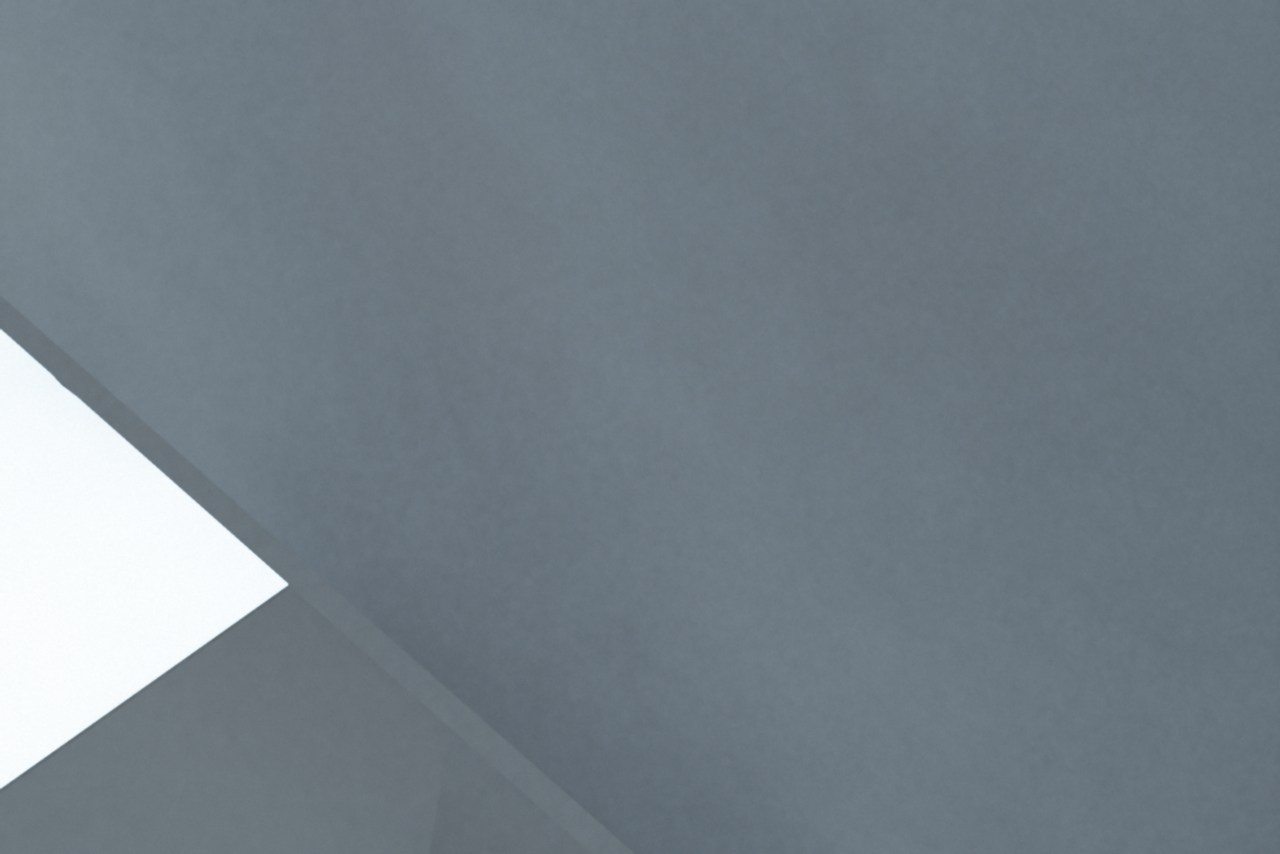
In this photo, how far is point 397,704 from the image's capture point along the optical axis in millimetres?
773

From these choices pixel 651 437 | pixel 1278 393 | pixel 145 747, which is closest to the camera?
pixel 1278 393

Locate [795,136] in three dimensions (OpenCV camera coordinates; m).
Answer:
(0.022, -0.041, 0.503)

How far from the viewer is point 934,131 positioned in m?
0.482

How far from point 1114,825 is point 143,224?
0.218 metres

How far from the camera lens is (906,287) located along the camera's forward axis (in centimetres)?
50.3

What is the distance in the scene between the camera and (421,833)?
2.469 feet

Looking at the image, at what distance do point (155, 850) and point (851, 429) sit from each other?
0.264m

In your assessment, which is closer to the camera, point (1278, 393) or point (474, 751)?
point (1278, 393)

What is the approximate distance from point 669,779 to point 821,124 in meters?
0.158

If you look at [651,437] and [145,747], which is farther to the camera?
[145,747]

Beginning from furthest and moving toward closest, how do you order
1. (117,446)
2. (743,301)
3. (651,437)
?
(117,446) → (651,437) → (743,301)

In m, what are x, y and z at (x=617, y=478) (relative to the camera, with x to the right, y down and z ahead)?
(-0.004, 0.008, 0.580)

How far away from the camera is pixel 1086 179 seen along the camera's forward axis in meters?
0.466

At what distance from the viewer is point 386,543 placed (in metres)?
0.644

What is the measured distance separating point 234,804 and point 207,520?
84mm

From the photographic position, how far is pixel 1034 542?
0.512 meters

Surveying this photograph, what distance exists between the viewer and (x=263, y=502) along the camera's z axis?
0.669m

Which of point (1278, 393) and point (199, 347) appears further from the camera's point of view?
point (199, 347)

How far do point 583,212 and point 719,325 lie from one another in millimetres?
29

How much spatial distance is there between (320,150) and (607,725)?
0.368ft

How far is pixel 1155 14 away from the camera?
442 millimetres

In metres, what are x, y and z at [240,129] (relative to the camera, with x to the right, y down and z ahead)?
(-0.068, -0.050, 0.607)
